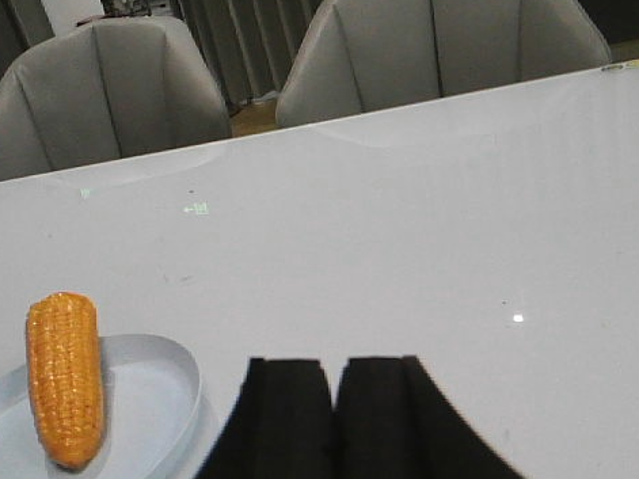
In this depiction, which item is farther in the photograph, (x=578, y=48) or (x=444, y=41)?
(x=444, y=41)

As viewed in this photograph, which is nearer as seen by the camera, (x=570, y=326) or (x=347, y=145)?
(x=570, y=326)

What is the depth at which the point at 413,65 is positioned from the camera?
1050 mm

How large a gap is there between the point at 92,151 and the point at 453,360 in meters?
1.047

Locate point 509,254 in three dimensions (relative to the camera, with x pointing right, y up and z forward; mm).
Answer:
(142, -11, 498)

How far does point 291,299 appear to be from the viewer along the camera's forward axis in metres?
0.515

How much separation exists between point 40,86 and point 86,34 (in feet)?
0.425

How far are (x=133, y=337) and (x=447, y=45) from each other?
739mm

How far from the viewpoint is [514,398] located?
0.367 m

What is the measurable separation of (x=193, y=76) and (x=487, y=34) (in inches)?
19.64

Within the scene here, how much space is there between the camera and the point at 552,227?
51.9 cm

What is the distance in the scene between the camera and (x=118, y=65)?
4.097 ft

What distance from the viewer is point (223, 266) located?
592 millimetres

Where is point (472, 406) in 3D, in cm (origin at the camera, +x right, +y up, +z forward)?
(8.4, -9.1, 36.8)

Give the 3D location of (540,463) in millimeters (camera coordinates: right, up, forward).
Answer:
(106, -108, 325)

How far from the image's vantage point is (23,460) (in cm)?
41.8

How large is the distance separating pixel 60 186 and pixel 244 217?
15.04 inches

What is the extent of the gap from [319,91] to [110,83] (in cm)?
46.8

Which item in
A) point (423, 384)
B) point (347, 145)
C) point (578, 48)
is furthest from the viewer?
point (578, 48)

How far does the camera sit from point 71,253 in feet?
2.310

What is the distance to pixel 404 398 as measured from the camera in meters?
0.100

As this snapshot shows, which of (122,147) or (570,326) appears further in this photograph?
(122,147)

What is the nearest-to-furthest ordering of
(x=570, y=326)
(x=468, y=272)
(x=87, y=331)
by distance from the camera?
1. (x=570, y=326)
2. (x=87, y=331)
3. (x=468, y=272)
